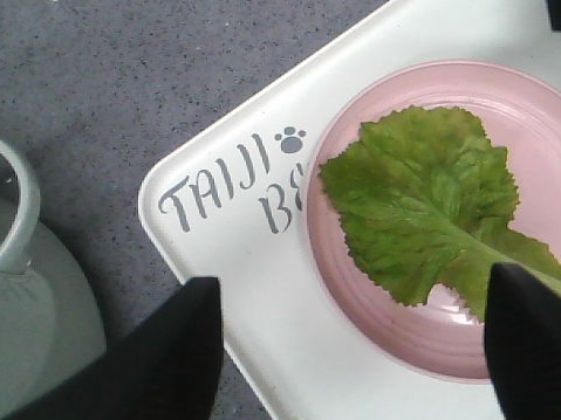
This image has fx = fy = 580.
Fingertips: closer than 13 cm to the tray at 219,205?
no
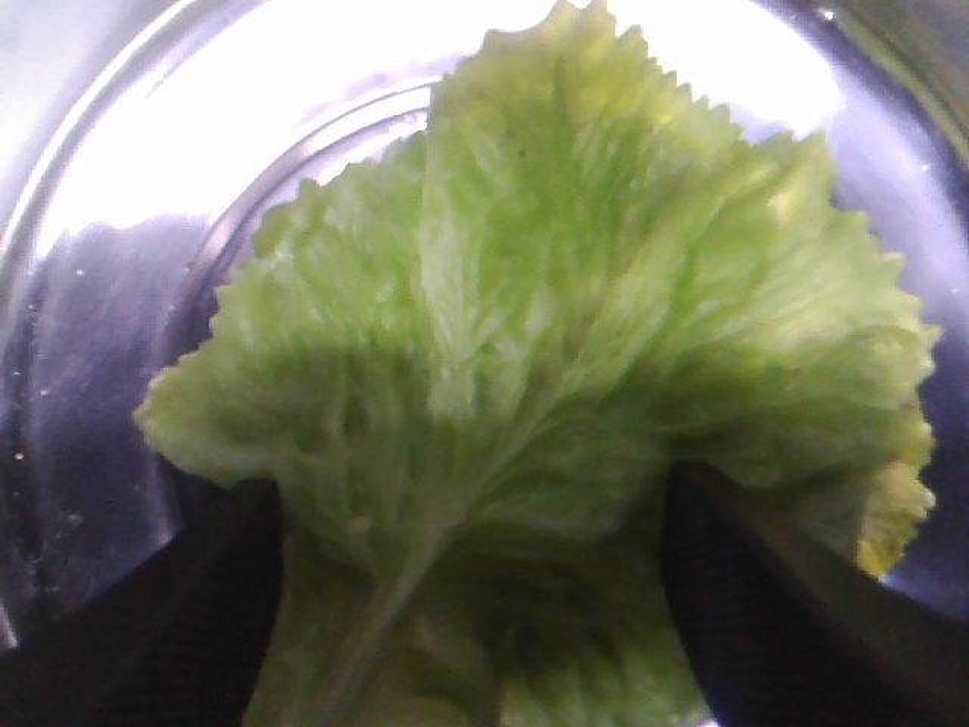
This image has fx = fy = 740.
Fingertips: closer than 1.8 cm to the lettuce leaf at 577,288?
no
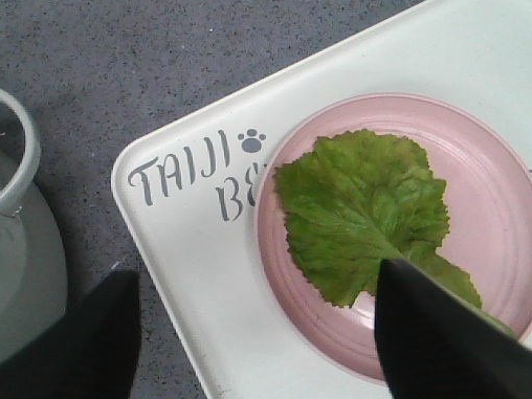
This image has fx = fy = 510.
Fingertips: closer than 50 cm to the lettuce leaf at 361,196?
yes
